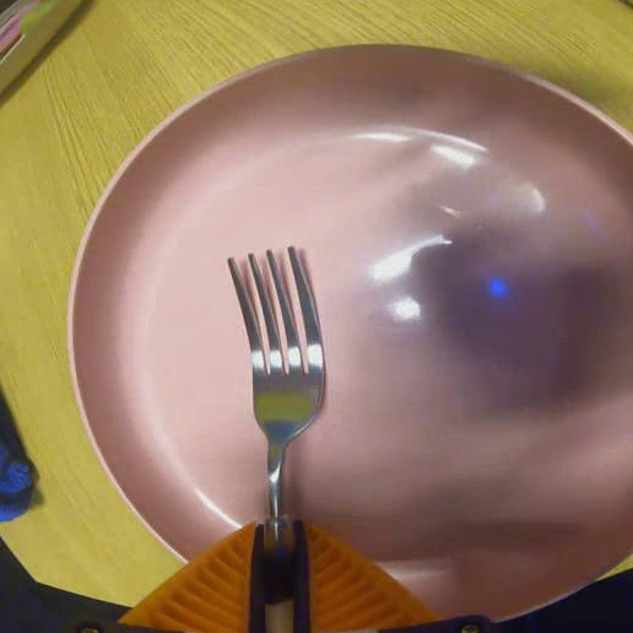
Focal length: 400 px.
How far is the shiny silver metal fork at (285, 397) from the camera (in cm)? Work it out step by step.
True size: about 2.2 cm
Opposite edges: (253, 402), (323, 393)
Apparent size = sqrt((323 - 253)^2 + (402 - 393)^2) = 71 px
Depth = focal length * true size / apparent size = 400 * 2.2 / 71 = 12.4 cm
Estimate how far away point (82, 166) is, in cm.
13.9
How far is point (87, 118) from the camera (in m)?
0.133
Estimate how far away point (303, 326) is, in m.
0.118
